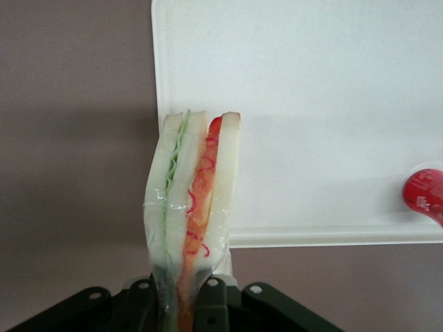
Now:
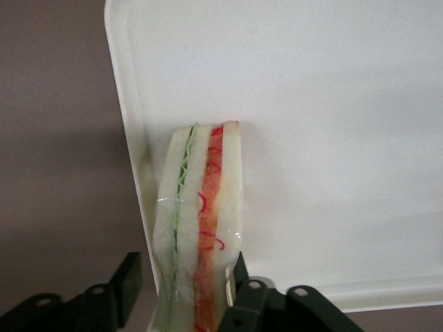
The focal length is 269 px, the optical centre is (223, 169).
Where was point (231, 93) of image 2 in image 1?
[238, 73]
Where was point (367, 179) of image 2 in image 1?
[330, 148]
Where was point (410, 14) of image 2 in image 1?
[371, 30]
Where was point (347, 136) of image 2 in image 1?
[319, 114]
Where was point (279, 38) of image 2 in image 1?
[278, 36]
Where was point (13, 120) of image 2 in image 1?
[67, 74]
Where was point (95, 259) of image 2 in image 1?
[118, 191]
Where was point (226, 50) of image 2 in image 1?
[238, 40]
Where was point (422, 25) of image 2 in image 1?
[378, 40]
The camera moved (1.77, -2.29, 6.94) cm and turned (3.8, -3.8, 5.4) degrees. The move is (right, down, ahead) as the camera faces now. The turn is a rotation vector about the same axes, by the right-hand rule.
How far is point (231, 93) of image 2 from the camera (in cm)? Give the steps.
In image 1: (238, 73)
Lens distortion: small
With the camera's turn undone = (238, 73) rotated by (-3.8, 3.8, -5.4) degrees = (247, 90)
Parallax in x = 247 - 231 = 16 px
Pixels from centre = 247 - 223 = 24 px
Depth = (focal length × move right - pixels from centre × move ahead) / parallax = (269 × 1.77 - 24 × 6.94) / 16 = (476.13 - 166.56) / 16 = 309.57 / 16 = 19.3 cm
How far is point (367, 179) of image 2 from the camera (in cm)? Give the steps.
In image 1: (330, 148)
Lens distortion: small
With the camera's turn undone = (330, 148) rotated by (-3.8, 3.8, -5.4) degrees = (349, 154)
Parallax in y = 154 - 179 = -25 px
Pixels from centre = 154 - 169 = -15 px
Depth = (focal length × move down - pixels from centre × move ahead) / parallax = (269 × (-2.29) - (-15) × 6.94) / (-25) = (-616.01 - (-104.1)) / (-25) = -511.91 / (-25) = 20.5 cm
